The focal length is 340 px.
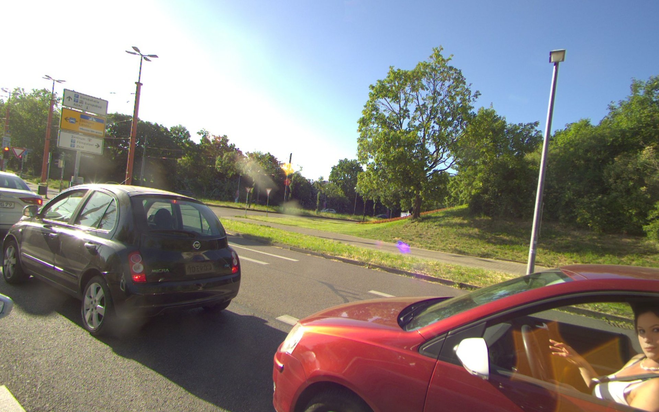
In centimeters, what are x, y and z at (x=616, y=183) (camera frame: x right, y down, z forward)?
(1440, -154, 1708)

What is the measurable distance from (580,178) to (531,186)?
264cm

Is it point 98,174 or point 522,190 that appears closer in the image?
point 522,190

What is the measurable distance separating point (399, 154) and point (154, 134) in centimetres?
5928

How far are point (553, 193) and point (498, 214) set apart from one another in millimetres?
3115

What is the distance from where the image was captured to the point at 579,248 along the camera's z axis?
1550 centimetres

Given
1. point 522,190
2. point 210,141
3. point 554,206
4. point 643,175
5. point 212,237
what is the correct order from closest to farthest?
point 212,237, point 643,175, point 554,206, point 522,190, point 210,141

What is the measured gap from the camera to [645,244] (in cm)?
1496

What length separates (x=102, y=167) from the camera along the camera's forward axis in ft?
205

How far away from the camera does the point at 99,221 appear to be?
421 centimetres

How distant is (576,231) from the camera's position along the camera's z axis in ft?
57.4

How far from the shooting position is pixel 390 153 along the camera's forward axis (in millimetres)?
20054

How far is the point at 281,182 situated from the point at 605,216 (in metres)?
68.5

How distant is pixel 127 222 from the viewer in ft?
11.5

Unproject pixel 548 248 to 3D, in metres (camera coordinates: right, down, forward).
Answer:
(10.32, 1.51, 16.06)

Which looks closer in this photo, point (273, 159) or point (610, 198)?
point (610, 198)

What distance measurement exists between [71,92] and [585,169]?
96.5 feet

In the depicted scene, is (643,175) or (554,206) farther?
(554,206)

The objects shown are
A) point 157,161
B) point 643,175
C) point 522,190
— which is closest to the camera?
point 643,175

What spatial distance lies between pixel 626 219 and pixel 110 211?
20822 millimetres

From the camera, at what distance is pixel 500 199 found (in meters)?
20.7

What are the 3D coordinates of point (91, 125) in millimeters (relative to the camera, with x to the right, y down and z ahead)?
(-14436, -5218, 20375)

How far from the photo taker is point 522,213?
19.4m
